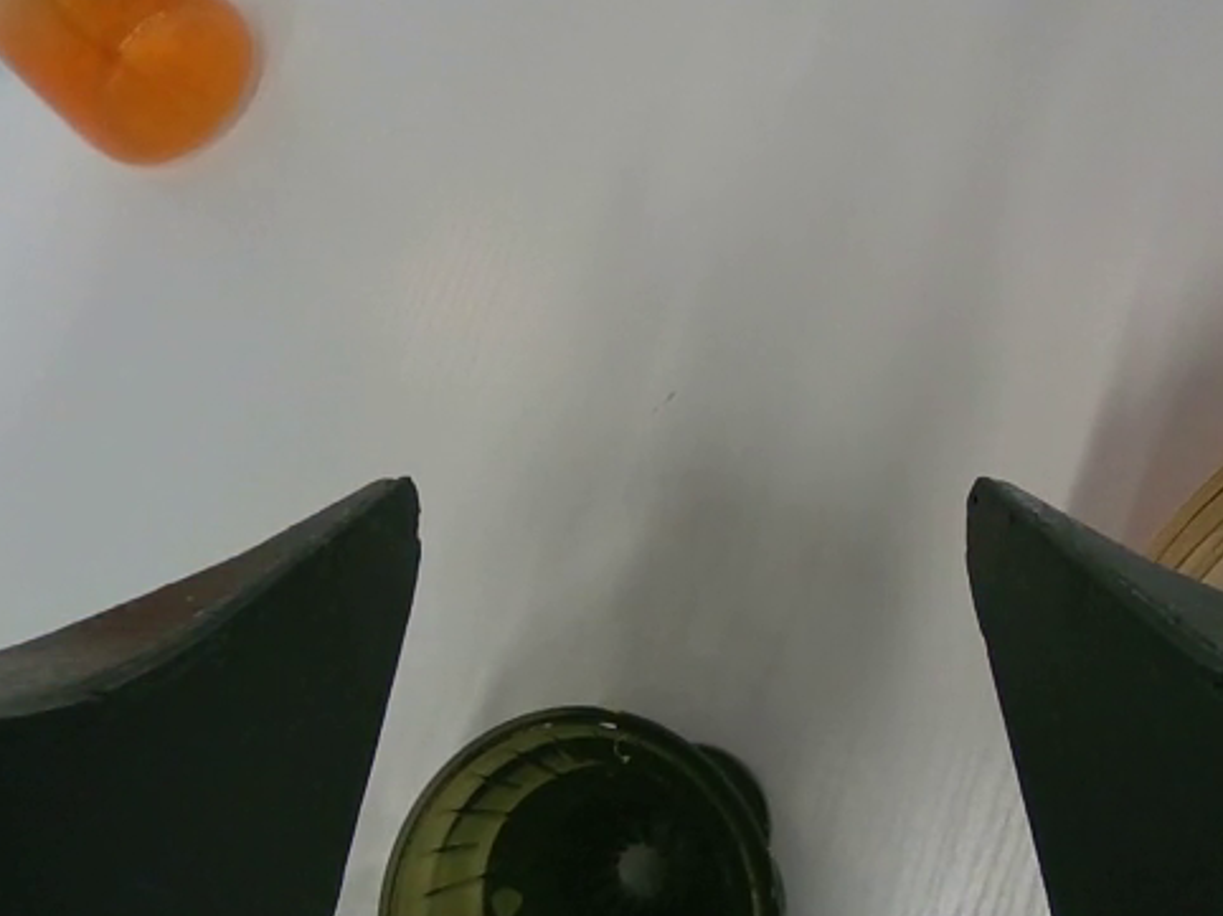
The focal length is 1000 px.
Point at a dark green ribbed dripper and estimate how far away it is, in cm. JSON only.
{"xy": [584, 863], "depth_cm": 31.5}
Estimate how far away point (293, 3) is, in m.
0.460
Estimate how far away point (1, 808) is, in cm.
6.1
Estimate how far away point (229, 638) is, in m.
0.090
